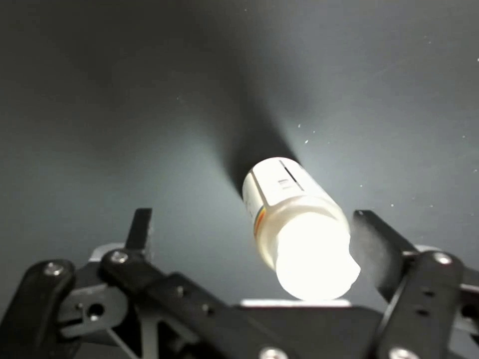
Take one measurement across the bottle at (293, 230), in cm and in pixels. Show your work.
Real span ≈ 5.0 cm
Opposite edges: (256, 241), (345, 216)
Span in the image = √((345 - 256)² + (241 - 216)²) = 92 px
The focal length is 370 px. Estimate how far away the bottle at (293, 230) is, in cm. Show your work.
Distance = focal length × real span / span in the image = 370 × 5.0 / 92 = 20.1 cm
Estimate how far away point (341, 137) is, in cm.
26.1
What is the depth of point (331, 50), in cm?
24.0
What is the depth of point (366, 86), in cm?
24.8
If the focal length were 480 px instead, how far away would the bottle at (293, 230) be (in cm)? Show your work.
Distance = focal length × real span / span in the image = 480 × 5.0 / 92 = 26.1 cm
